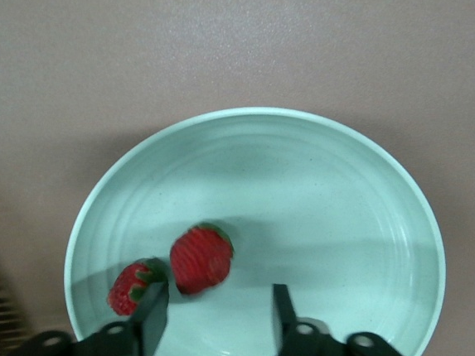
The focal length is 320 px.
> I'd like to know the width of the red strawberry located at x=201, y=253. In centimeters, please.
3 centimeters
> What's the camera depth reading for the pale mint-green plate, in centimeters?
18 centimeters
